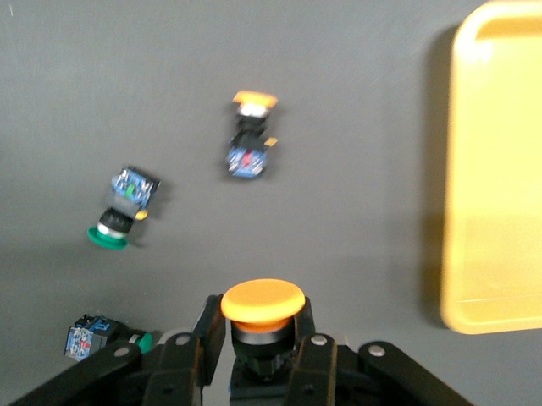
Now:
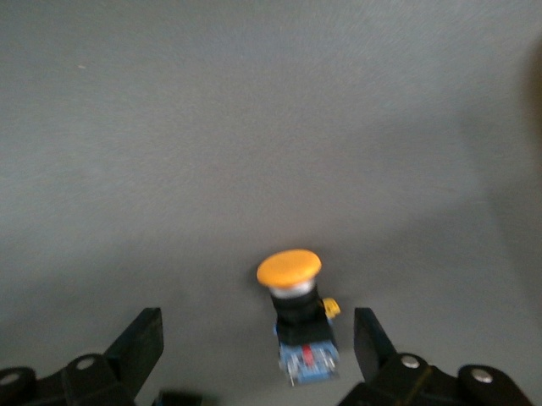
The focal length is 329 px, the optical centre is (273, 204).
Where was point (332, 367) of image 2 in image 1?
[257, 173]
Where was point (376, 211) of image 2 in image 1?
[319, 94]
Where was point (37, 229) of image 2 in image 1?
[90, 12]
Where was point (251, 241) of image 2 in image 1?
[235, 82]
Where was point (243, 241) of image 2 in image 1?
[230, 80]
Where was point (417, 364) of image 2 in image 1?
on the gripper
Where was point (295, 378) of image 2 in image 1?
[231, 171]
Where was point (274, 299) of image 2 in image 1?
[237, 119]
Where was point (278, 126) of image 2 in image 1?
[280, 14]
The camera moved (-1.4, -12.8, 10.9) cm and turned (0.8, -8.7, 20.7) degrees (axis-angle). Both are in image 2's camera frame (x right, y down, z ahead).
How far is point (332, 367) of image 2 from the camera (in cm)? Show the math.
Same point in image 1: (257, 173)
Lens distortion: small
With the camera's turn undone = (257, 173) rotated by (-0.8, 8.7, -20.7) degrees = (297, 176)
Parallax in y = 176 - 367 = -191 px
Pixels from centre = 176 - 204 = -28 px
Depth = (focal length * move down - pixels from centre * move ahead) / parallax = (329 * (-12.8) - (-28) * 10.9) / (-191) = (-4211.2 - (-305.2)) / (-191) = -3906 / (-191) = 20.5 cm
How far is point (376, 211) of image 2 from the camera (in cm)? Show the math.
Same point in image 1: (319, 94)
Lens distortion: small
With the camera's turn undone = (319, 94) rotated by (-0.8, 8.7, -20.7) degrees = (327, 78)
Parallax in y = 78 - 211 = -133 px
Pixels from centre = 78 - 204 = -126 px
Depth = (focal length * move down - pixels from centre * move ahead) / parallax = (329 * (-12.8) - (-126) * 10.9) / (-133) = (-4211.2 - (-1373.4)) / (-133) = -2837.8 / (-133) = 21.3 cm
